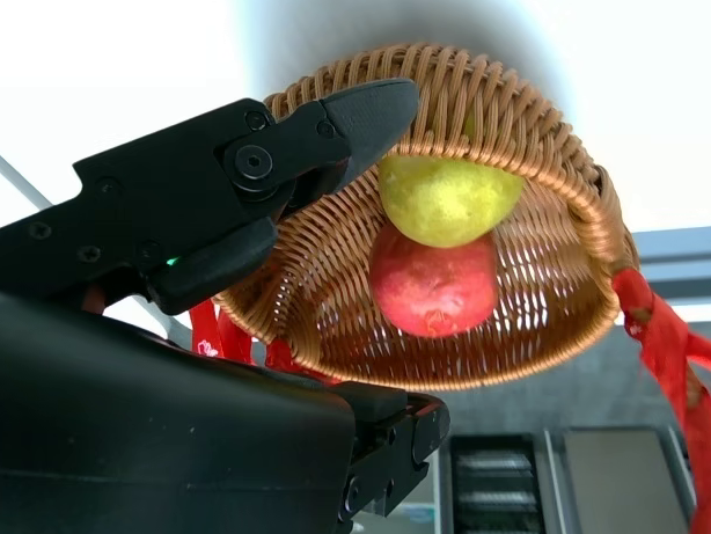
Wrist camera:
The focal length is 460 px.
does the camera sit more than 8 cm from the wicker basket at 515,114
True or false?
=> true
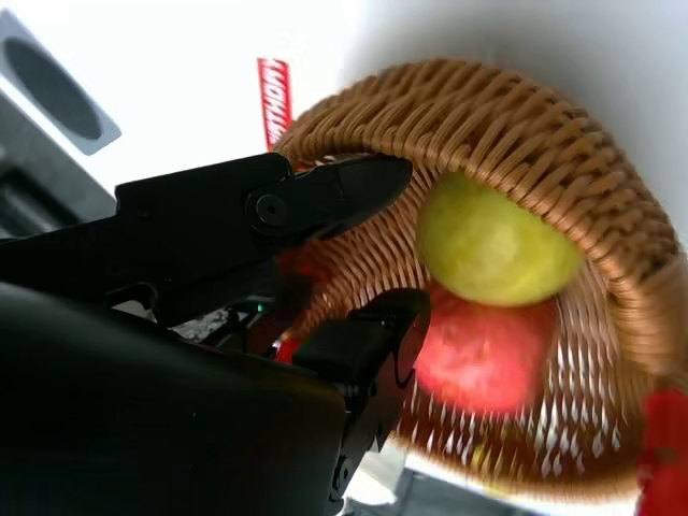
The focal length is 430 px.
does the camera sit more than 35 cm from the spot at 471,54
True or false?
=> false
